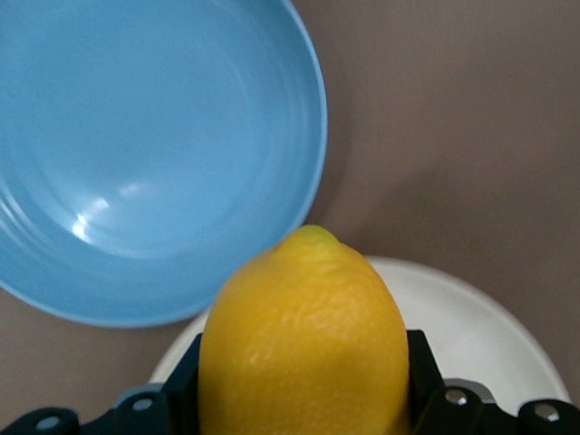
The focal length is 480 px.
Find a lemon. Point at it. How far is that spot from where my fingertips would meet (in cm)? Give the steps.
Where the fingertips would meet: pixel (310, 351), depth ≈ 16.4 cm
Lemon: pixel (304, 384), depth ≈ 13.1 cm
Ahead = object depth − fingertip depth = 13.1 − 16.4 = -3.3 cm
Right of the fingertips ≈ 0.1 cm
Down from the fingertips ≈ -0.3 cm
Total distance = √(ahead² + right² + down²) = √((-3.3)² + 0.1² + (-0.3)²) = 3.3 cm
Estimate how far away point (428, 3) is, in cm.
25.5
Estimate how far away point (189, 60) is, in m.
0.244
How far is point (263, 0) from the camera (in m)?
0.231
